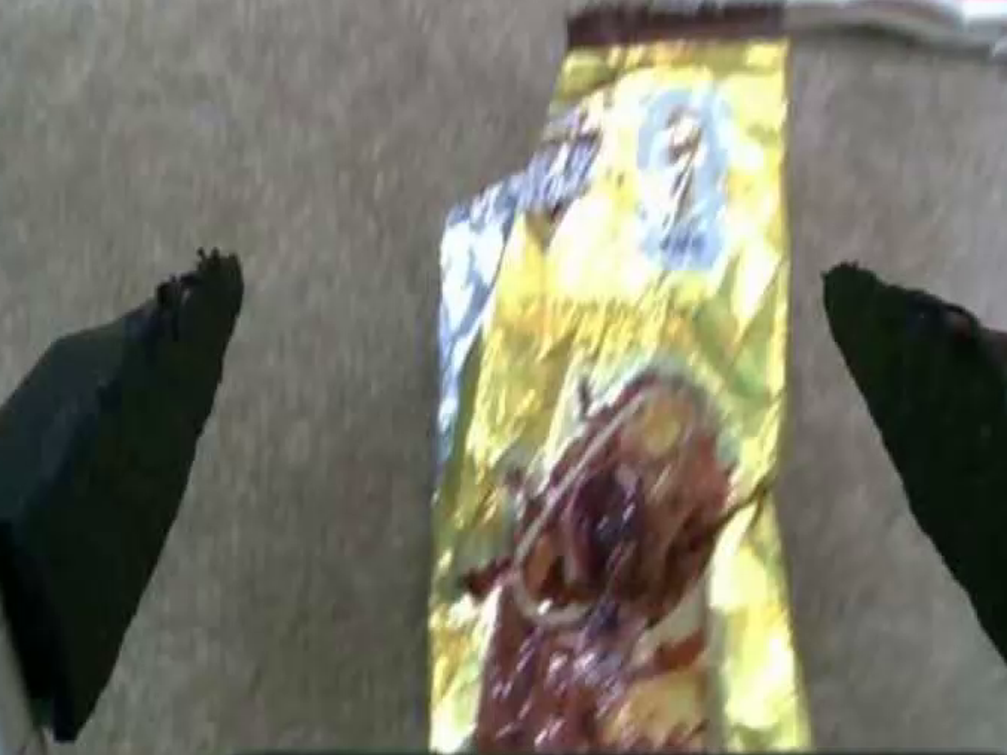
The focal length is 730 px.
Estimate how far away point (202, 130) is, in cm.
18.7
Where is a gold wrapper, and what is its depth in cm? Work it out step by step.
Position in the image: (639, 314)
Opposite edges: (457, 392), (784, 387)
Apparent size = √((784 - 457)² + (392 - 387)²) = 327 px
Real size ≈ 7.0 cm
Distance from the camera = focal length × real size / apparent size = 730 × 7.0 / 327 = 15.6 cm
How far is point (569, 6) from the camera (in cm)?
21.7
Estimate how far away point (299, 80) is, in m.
0.196
